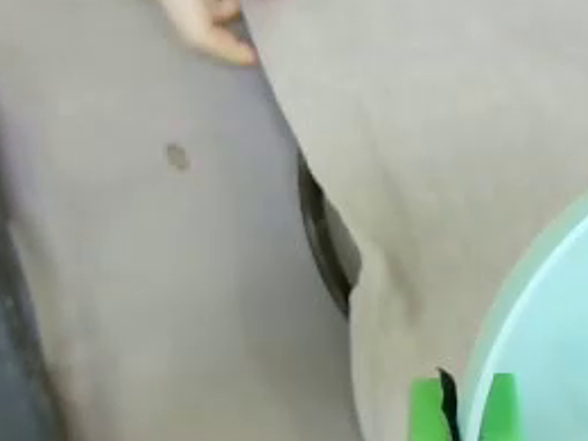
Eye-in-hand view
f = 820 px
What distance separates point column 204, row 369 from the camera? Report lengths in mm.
Approximately 451 mm

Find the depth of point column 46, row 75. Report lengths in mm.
Approximately 449 mm

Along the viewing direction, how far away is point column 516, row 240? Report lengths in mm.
Approximately 426 mm

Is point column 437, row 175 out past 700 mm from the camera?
No

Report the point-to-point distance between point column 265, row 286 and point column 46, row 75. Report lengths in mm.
Approximately 171 mm

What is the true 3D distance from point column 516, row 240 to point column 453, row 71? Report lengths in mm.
Approximately 97 mm

